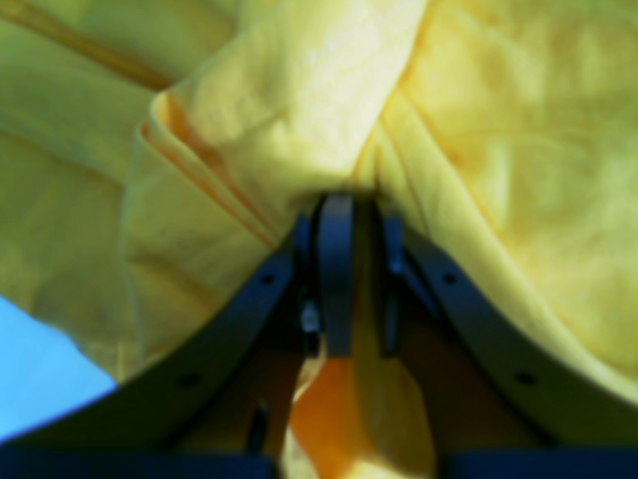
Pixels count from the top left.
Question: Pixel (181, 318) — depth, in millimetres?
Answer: The depth is 130mm.

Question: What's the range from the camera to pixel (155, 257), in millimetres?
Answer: It's 130mm away.

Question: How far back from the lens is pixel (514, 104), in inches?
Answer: I'd say 4.1in.

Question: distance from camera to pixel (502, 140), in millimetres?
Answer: Close to 106mm.

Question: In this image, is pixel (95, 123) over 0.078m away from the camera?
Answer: yes

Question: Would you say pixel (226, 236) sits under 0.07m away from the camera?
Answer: no

